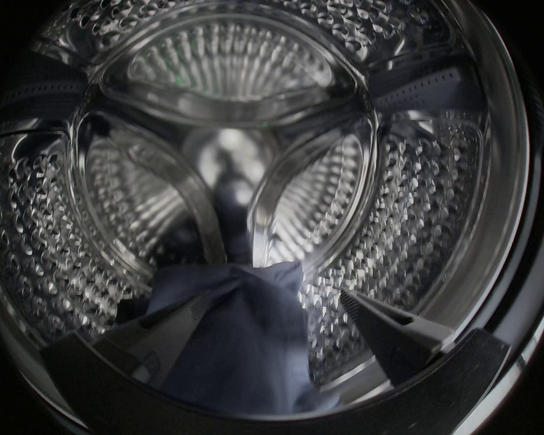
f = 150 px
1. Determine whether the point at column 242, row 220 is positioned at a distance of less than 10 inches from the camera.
Yes.
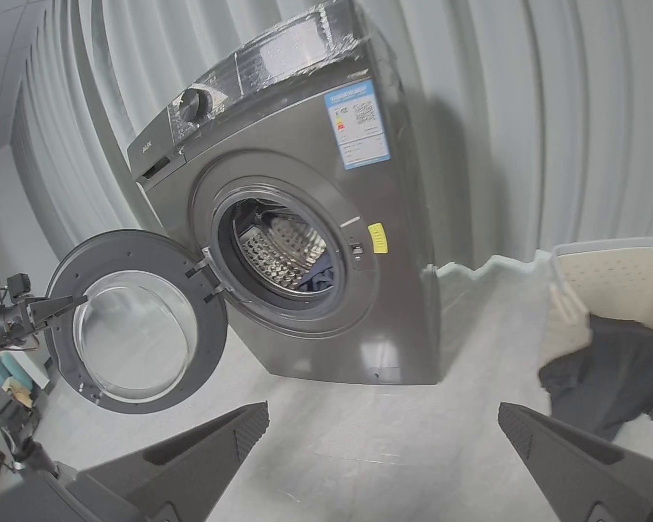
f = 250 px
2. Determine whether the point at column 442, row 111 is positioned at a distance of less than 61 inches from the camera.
Yes.
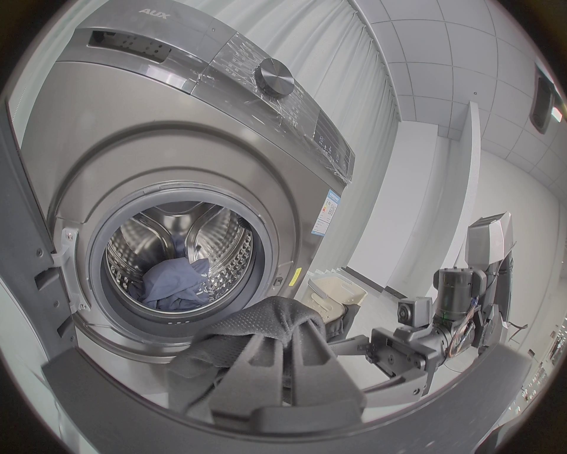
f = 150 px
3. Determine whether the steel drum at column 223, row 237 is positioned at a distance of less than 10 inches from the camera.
No.
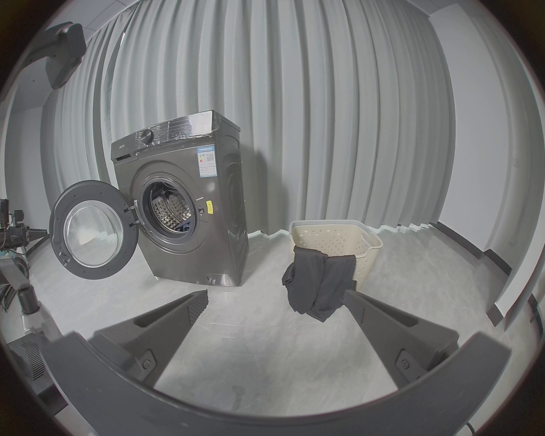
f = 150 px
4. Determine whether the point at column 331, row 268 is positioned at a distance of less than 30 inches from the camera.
Yes.
